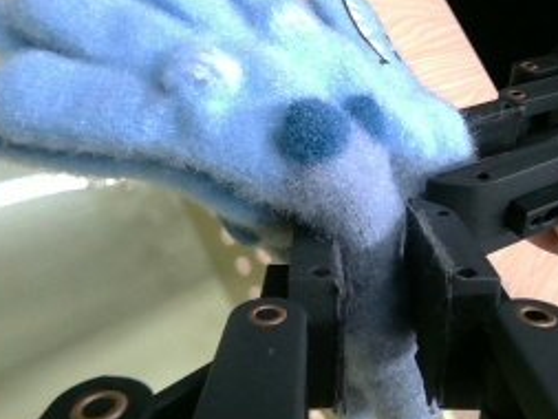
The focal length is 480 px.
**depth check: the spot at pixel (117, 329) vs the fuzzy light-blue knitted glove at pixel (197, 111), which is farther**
the spot at pixel (117, 329)

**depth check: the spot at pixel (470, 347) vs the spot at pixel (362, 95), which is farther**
the spot at pixel (362, 95)

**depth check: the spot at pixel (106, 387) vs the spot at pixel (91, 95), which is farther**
the spot at pixel (91, 95)

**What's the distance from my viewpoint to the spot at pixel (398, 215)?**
9.4 centimetres

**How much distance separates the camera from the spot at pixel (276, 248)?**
9.9 centimetres

